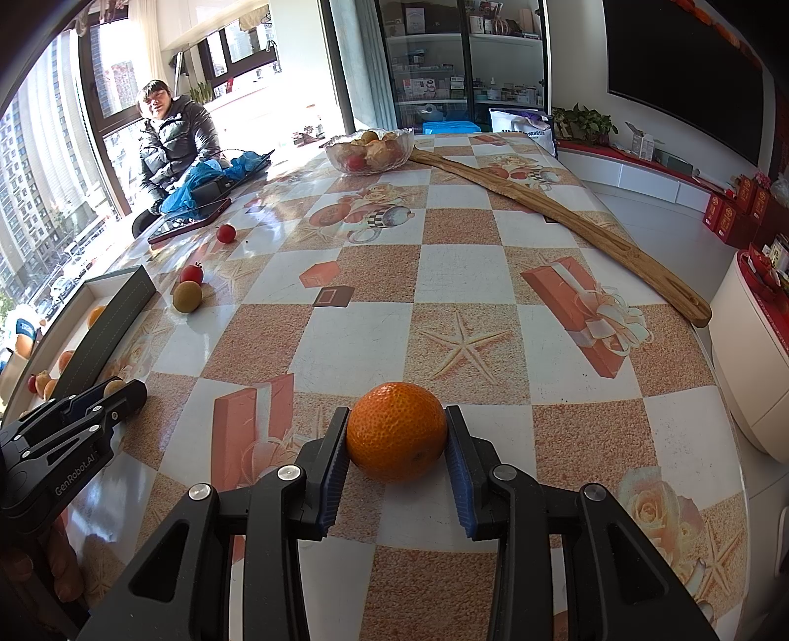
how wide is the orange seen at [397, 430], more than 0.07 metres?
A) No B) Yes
A
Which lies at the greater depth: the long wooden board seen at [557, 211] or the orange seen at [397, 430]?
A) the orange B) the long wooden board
B
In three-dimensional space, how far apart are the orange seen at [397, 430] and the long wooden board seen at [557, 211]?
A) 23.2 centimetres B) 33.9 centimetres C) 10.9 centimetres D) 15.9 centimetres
A
